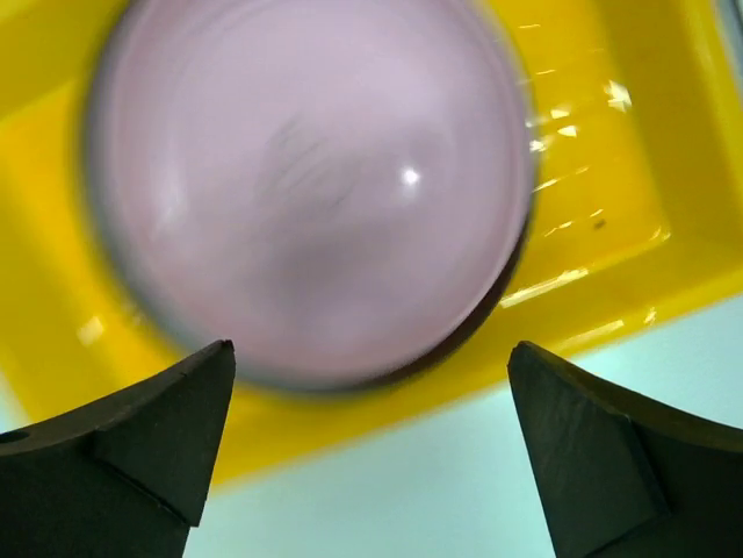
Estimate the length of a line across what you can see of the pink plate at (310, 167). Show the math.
True size ≈ 19.2 cm
Edge pixels: (91, 194), (529, 194)
Size in the image = 529 − 91 = 438 px
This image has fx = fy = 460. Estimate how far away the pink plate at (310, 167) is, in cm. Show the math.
Distance = focal length × true size ÷ size in the image = 460 × 19.2 ÷ 438 = 20.2 cm
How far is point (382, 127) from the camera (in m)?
0.195
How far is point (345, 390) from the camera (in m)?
0.219
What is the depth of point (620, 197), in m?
0.243
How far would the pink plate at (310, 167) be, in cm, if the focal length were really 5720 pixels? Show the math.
Distance = focal length × true size ÷ size in the image = 5720 × 19.2 ÷ 438 = 250.7 cm
